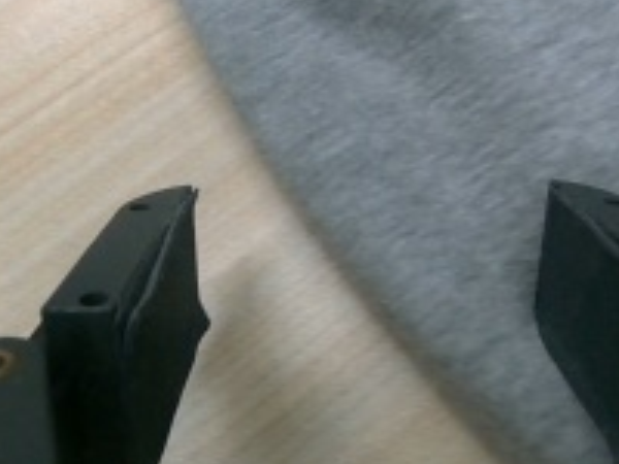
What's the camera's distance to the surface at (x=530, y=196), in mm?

98 mm

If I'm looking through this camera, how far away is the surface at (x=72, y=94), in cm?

14 cm

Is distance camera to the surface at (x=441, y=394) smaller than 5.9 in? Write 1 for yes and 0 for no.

1

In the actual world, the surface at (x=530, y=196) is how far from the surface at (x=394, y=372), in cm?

4 cm

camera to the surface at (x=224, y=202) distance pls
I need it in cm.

12 cm

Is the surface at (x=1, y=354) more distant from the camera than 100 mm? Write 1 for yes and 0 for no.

0

